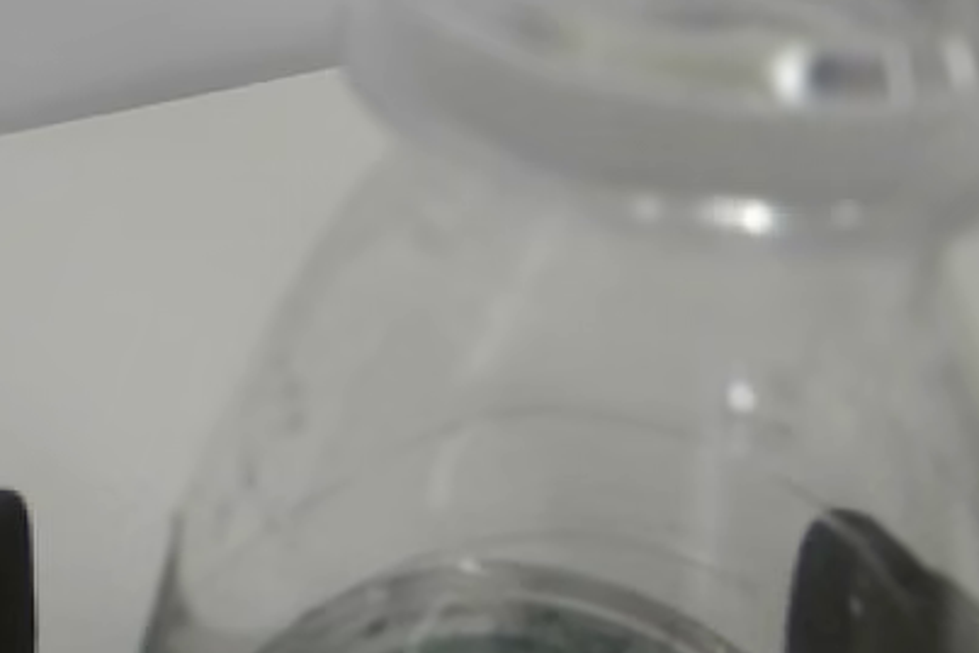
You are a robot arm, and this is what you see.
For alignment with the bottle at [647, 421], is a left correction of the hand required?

No

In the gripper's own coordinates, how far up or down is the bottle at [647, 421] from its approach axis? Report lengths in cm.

Move 6.1 cm down.

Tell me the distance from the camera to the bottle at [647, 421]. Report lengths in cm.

It's 26.5 cm away.

